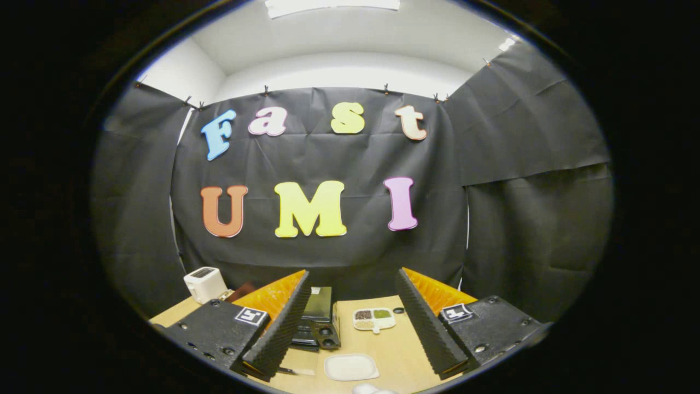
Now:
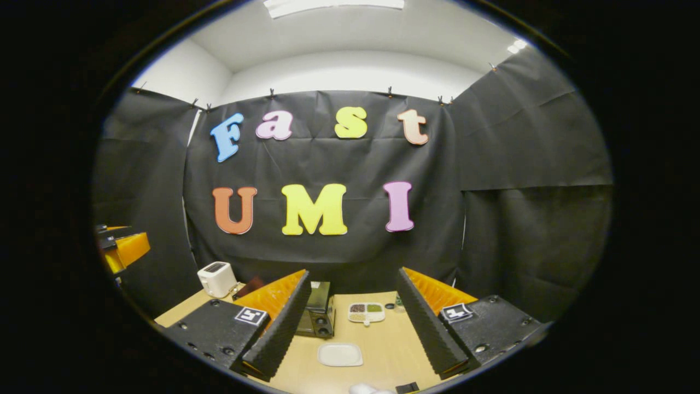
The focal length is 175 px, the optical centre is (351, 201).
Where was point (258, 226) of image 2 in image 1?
[249, 228]
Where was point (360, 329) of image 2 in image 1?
[369, 338]
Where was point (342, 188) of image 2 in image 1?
[340, 185]
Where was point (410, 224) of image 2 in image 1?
[413, 222]
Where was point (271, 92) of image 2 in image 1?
[265, 89]
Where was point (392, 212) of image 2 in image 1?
[395, 209]
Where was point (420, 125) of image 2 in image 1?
[417, 120]
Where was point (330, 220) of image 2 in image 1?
[327, 220]
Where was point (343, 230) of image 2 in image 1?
[342, 230]
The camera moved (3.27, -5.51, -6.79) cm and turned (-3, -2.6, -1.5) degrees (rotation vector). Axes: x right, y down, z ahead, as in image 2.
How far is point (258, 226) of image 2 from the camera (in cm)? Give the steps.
In image 1: (249, 228)
Lens distortion: too large to triangulate
Depth by eye ≈ 83.4 cm
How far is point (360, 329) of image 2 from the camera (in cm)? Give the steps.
In image 1: (369, 338)
Lens distortion: too large to triangulate
Depth by eye ≈ 52.9 cm
